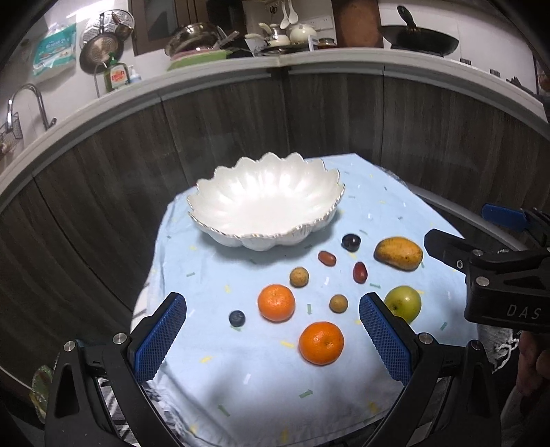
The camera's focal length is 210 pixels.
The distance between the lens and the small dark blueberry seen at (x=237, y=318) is 24.2cm.
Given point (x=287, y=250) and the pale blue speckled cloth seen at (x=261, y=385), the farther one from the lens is point (x=287, y=250).
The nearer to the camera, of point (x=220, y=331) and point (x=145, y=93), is point (x=220, y=331).
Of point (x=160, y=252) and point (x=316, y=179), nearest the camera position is point (x=160, y=252).
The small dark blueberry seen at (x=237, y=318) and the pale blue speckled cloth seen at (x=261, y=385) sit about 8.8cm from each other.
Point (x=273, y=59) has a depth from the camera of 54.2cm.
